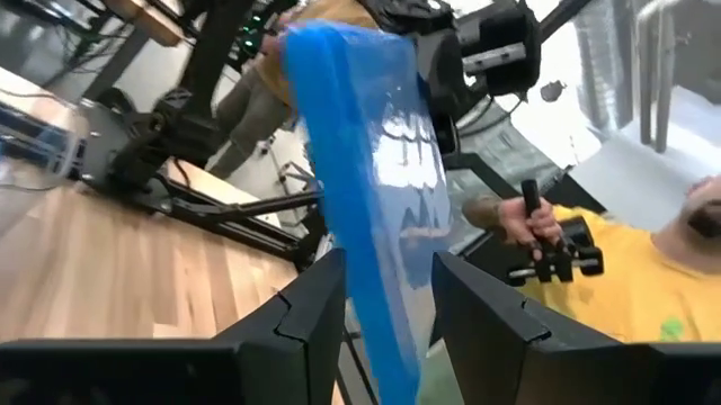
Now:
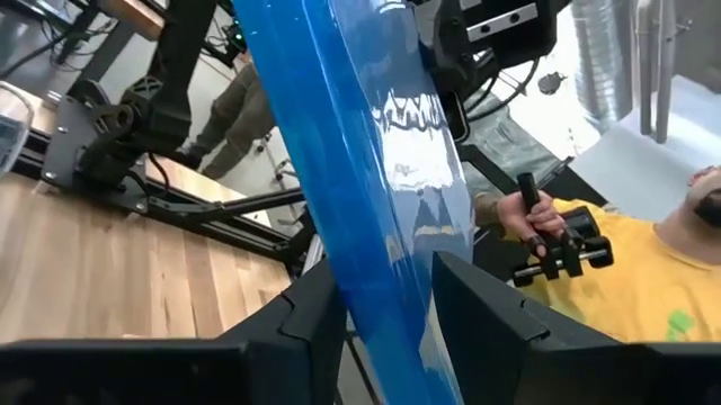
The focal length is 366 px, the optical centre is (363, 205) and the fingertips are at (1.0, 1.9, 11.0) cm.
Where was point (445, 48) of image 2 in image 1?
[441, 79]
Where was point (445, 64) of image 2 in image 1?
[440, 93]
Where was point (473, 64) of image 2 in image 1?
[466, 91]
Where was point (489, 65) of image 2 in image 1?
[480, 92]
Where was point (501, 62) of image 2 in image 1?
[491, 91]
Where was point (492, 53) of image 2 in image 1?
[484, 81]
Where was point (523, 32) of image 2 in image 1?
[511, 69]
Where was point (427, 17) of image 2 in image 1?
[426, 54]
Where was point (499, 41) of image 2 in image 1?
[490, 74]
